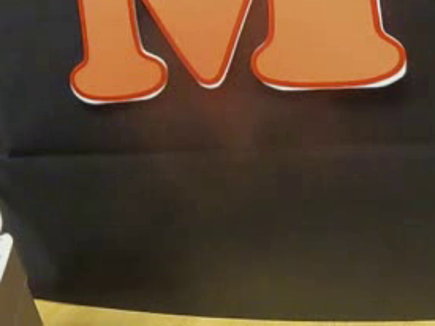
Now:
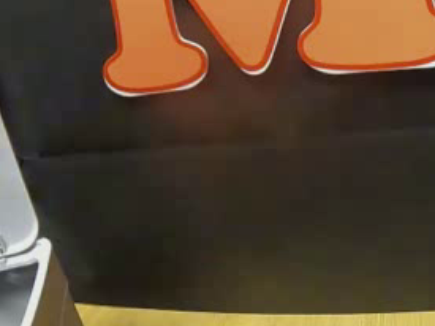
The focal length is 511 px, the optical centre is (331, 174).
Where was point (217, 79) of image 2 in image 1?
[176, 91]
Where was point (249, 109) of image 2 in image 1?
[206, 120]
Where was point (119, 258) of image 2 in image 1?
[80, 258]
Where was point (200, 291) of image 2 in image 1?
[155, 293]
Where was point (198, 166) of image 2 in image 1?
[156, 174]
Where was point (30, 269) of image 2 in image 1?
out of view
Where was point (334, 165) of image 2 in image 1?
[284, 177]
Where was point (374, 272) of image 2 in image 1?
[321, 282]
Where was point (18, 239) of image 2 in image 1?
out of view
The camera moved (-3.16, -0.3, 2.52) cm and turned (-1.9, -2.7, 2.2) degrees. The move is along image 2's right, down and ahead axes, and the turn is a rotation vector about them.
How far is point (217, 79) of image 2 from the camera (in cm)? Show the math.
In image 1: (176, 91)
Lens distortion: too large to triangulate
Depth by eye ≈ 54.6 cm
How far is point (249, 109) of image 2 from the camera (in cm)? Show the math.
In image 1: (206, 120)
Lens distortion: too large to triangulate
Depth by eye ≈ 56.1 cm
